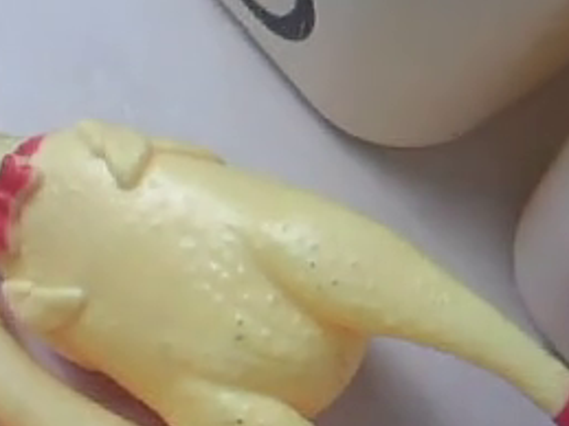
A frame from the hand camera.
1. distance from camera to pixel (324, 332), in mm?
about 314 mm
2. What's the camera depth reading for pixel (405, 218), in mm?
about 411 mm
3. How far off is pixel (392, 115) from whoever took this picture, in mm?
about 394 mm
4. Report the point-to-point distance between pixel (405, 218) and pixel (392, 115). (Unit: mm)
about 42 mm
5. distance from camera to pixel (29, 255), in mm?
about 335 mm
6. Estimate the distance that separates pixel (501, 356) and pixel (324, 332). (Unit: mm)
about 50 mm
7. the depth at pixel (501, 356), in mm?
about 297 mm
8. Can you tell how far pixel (280, 64) is from the camera, in mm?
about 418 mm
